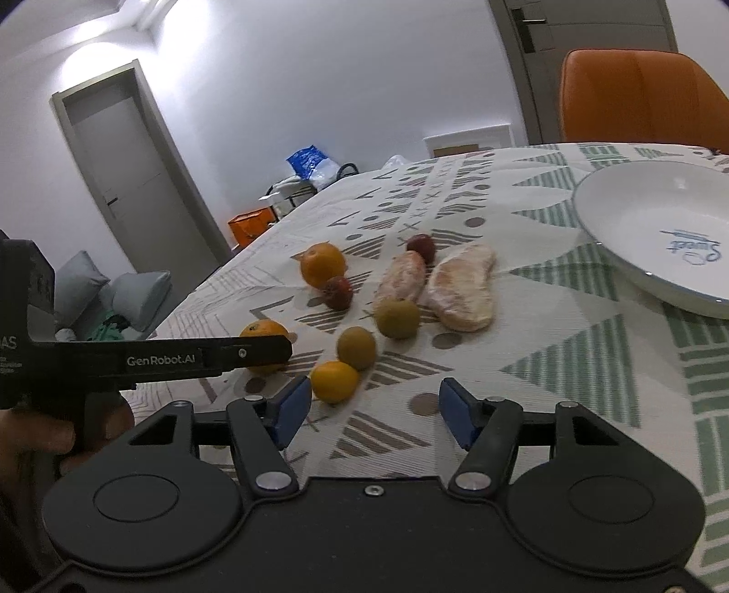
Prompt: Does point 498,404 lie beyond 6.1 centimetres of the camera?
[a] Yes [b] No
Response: [a]

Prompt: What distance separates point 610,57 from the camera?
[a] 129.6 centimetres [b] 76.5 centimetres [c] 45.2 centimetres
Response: [c]

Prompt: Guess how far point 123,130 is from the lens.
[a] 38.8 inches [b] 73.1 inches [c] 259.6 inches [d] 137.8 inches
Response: [b]

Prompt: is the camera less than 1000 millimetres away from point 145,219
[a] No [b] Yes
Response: [a]

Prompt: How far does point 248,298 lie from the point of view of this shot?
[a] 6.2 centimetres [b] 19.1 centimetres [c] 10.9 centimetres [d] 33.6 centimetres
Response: [d]

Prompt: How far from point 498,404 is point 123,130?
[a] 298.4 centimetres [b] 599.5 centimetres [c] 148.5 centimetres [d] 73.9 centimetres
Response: [a]

